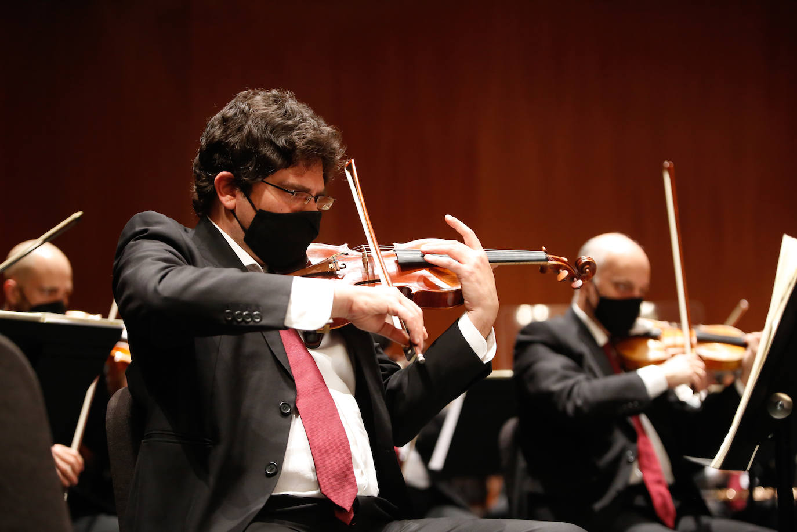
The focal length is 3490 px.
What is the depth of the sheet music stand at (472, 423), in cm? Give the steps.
Opposite edges: (495, 370), (463, 476)
Real size ~ 27.8 cm
Apparent size = sqrt((495 - 463)**2 + (476 - 370)**2) = 111 px
Depth = focal length * real size / apparent size = 3490 * 27.8 / 111 = 874.1 cm
